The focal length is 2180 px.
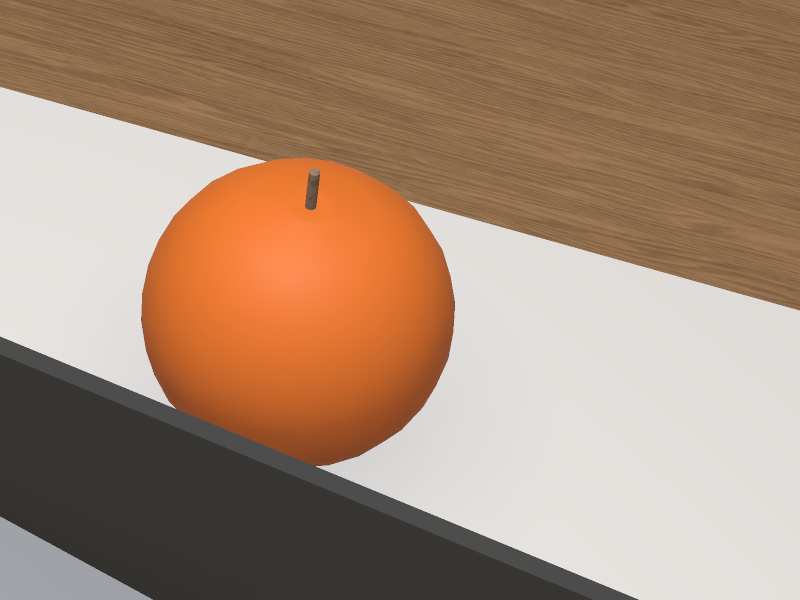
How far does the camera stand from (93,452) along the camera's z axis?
1.431 ft

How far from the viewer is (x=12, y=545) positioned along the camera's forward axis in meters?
0.373

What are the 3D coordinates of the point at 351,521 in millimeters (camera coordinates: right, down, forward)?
(-9, 42, 416)

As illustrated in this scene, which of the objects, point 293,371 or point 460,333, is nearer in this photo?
point 293,371

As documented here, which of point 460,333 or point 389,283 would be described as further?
point 460,333

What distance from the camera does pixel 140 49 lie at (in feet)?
5.448

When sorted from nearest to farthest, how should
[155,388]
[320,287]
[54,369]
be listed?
[54,369] < [320,287] < [155,388]

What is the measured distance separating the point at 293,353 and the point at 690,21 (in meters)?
1.342

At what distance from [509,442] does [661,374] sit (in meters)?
0.048

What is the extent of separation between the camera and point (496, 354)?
549mm

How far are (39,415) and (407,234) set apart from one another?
97 millimetres

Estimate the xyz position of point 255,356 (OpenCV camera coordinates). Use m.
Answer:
(-0.031, 0.012, 0.471)

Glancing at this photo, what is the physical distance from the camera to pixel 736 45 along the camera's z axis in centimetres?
174.9

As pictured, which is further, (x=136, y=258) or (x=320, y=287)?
(x=136, y=258)

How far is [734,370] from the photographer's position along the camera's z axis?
554 mm

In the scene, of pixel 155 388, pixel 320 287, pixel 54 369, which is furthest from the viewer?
pixel 155 388

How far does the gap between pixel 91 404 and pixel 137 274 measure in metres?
0.131

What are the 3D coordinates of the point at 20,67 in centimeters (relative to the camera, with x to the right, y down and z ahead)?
(-28.4, -17.4, 163.0)

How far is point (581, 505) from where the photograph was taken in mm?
517

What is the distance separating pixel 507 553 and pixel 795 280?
1.184 m

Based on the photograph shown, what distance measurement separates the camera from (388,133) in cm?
162.4

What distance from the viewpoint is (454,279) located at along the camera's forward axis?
22.29 inches

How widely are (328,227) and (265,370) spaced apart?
1.36 inches
